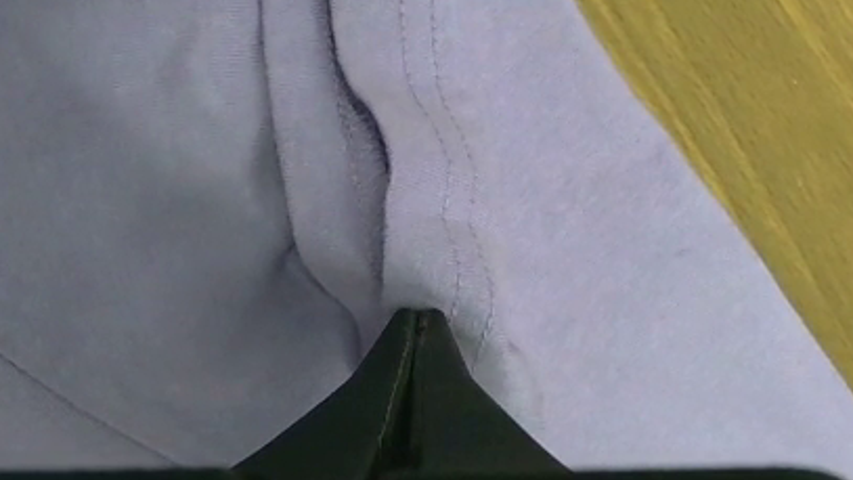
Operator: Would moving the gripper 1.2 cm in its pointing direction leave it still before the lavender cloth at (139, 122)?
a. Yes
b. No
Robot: a. Yes
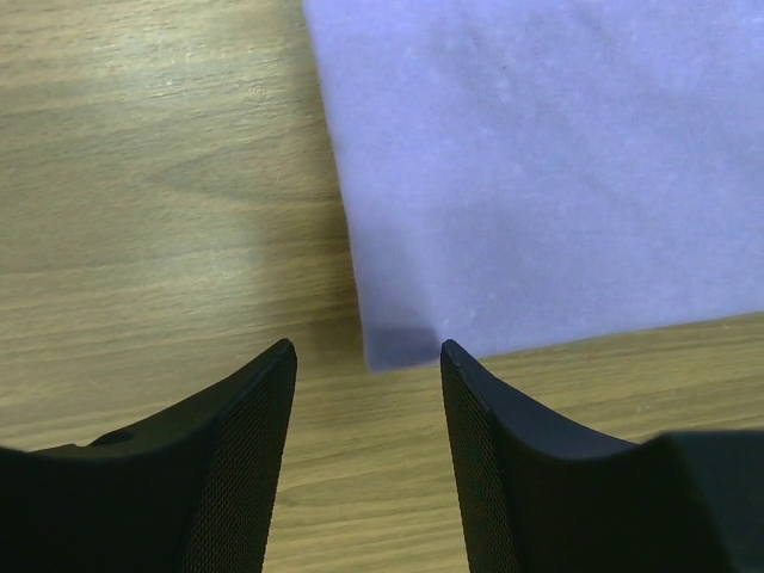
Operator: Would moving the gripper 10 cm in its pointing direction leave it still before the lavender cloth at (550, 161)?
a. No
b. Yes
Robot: a. No
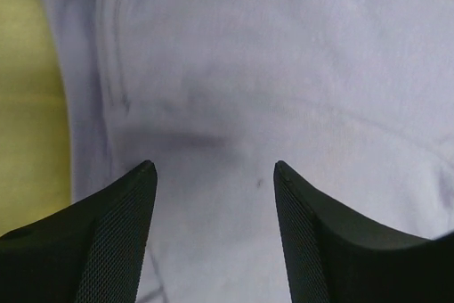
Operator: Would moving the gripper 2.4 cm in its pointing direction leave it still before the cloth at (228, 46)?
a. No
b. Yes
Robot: b. Yes
